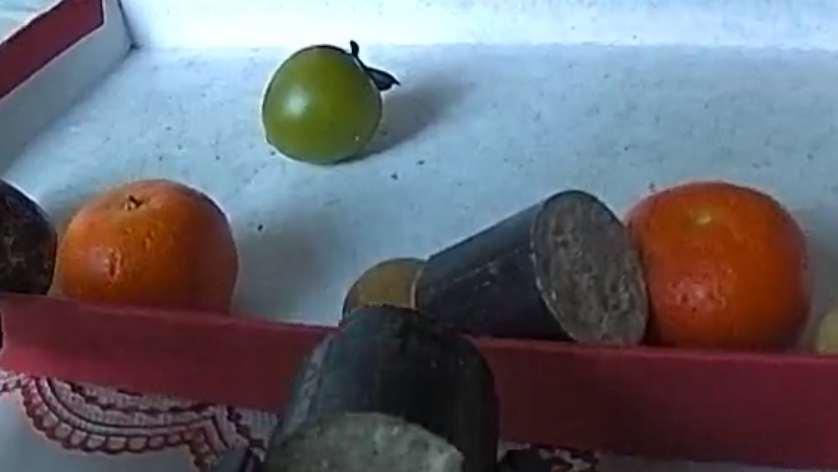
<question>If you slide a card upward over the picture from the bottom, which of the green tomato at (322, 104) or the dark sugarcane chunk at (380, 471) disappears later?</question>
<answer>the green tomato</answer>
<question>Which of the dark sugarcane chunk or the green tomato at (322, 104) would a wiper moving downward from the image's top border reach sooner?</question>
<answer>the green tomato</answer>
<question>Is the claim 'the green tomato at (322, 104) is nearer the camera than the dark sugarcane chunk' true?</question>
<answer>no</answer>
